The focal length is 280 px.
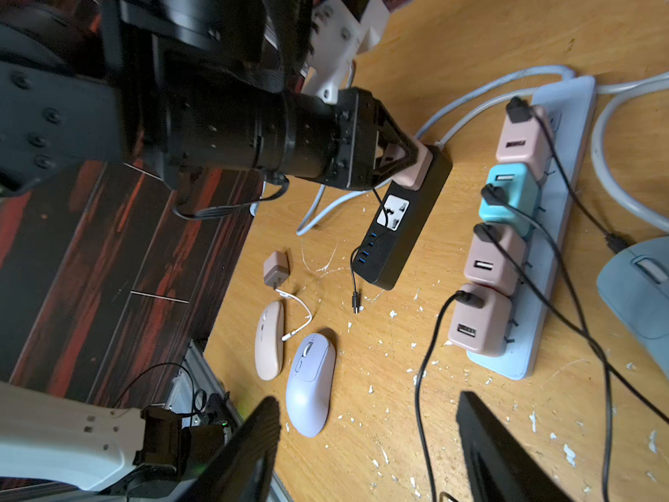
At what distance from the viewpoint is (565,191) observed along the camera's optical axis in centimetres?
19.4

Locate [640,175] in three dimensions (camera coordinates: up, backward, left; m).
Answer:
(0.051, -0.183, -0.224)

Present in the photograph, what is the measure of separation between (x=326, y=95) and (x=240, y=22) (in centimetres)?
7.6

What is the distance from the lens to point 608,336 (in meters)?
0.17

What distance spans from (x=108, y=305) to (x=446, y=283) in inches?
26.24

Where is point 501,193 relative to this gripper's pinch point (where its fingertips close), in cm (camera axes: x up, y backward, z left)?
(8.7, -8.7, -10.0)

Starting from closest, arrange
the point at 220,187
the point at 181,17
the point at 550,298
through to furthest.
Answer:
the point at 181,17 → the point at 550,298 → the point at 220,187

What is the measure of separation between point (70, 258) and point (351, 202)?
54.1 centimetres

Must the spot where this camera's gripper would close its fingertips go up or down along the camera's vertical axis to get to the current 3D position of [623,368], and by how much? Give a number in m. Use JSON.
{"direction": "down", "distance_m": 0.021}

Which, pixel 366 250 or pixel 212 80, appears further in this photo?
pixel 366 250

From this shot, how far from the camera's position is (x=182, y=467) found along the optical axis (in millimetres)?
404

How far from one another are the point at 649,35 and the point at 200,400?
0.77 m

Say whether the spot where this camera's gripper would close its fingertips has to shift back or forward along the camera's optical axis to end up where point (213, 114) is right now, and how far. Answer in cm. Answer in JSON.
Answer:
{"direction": "forward", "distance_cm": 7.4}

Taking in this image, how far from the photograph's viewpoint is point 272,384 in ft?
1.44

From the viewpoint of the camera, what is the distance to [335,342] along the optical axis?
1.197 ft

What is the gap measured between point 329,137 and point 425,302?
0.18 metres

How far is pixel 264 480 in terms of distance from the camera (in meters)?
0.09

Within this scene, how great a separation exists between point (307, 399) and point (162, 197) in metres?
0.53

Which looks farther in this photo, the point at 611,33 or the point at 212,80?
the point at 611,33

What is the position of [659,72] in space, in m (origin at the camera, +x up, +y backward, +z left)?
(0.129, -0.191, -0.251)

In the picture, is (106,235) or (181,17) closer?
(181,17)

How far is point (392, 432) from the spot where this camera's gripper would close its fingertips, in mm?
216

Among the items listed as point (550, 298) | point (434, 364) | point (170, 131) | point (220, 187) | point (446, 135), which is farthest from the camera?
point (220, 187)

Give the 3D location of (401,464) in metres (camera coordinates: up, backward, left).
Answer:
(-0.185, -0.257, -0.063)

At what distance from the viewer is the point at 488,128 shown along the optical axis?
11.28 inches

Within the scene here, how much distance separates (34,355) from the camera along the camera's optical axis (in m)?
0.57

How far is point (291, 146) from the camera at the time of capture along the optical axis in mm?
193
